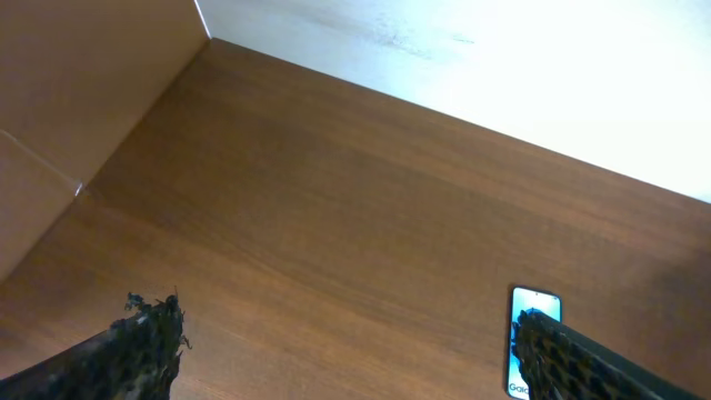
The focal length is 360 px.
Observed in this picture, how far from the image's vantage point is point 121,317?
1.727ft

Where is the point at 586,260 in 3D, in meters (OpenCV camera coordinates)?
(0.386, 0.101, 0.602)

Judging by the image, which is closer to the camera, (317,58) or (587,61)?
(587,61)

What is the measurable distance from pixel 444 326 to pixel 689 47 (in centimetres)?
49.5

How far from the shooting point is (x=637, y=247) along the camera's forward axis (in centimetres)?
61.8

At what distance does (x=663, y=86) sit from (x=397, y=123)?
0.41 m

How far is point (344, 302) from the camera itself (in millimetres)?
552

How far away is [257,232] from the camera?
0.60 meters

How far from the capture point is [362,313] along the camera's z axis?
1.791ft

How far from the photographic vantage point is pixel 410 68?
0.67 metres

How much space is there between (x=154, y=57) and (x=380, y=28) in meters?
0.43

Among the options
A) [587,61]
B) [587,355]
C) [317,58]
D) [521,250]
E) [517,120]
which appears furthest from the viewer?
[317,58]

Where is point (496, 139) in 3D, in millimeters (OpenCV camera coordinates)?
(274, -120, 706)

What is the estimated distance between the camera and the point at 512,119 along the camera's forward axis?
0.67 m

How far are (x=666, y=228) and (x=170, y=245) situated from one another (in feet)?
2.80

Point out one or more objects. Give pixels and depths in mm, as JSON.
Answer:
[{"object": "pale wall", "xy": [501, 67], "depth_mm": 589}, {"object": "cardboard-coloured panel", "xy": [77, 100], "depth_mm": 562}]

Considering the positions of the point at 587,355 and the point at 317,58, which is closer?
the point at 587,355

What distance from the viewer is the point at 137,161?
646mm
